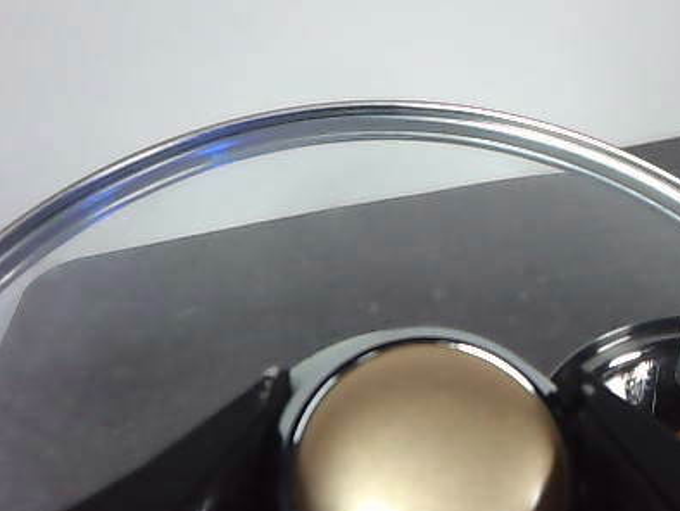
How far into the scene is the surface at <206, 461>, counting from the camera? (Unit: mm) Maybe 99 mm.
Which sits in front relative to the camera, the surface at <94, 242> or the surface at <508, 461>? The closer one is the surface at <508, 461>.
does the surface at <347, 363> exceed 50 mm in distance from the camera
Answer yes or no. Yes.
